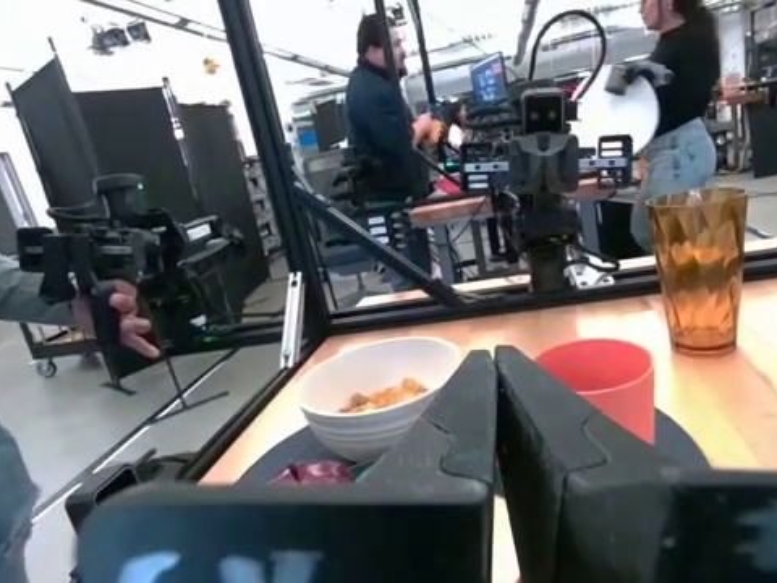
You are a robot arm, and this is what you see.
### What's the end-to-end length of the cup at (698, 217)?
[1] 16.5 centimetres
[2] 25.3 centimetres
[1] 16.5 centimetres

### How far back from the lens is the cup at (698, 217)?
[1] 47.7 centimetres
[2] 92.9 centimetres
[1] 47.7 centimetres

